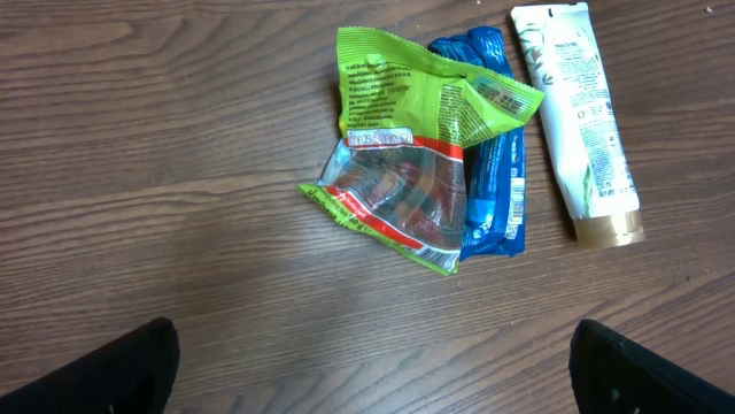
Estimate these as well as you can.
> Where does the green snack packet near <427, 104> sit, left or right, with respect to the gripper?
right
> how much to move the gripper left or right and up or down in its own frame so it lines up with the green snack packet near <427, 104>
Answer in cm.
3.9 right, then 2.5 up
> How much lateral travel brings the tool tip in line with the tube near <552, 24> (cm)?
15.7 right
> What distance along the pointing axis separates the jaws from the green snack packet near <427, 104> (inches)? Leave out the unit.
7.1
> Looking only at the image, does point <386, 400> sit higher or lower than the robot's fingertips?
lower
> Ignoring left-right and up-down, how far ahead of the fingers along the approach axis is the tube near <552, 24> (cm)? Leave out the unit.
28.3
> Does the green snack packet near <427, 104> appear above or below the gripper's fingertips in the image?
above
